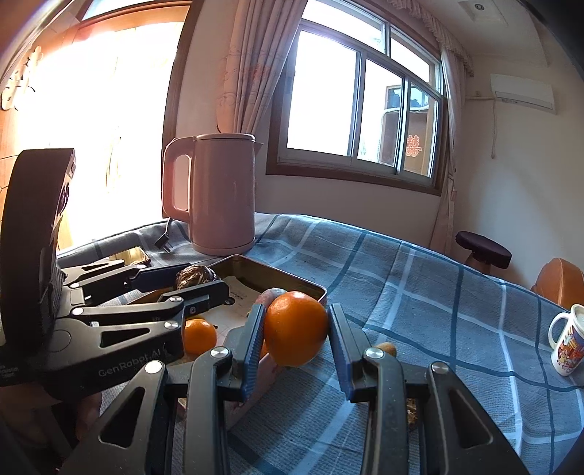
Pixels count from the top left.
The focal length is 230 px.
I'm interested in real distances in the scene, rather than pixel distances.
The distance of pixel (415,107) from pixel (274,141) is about 150 cm.
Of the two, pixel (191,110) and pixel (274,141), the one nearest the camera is pixel (191,110).
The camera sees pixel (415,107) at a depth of 152 cm.
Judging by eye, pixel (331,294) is 33 cm from the camera.
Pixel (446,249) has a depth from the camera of 198 cm.
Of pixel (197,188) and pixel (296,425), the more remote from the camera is pixel (197,188).
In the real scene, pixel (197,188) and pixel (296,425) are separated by 40 cm, point to point.
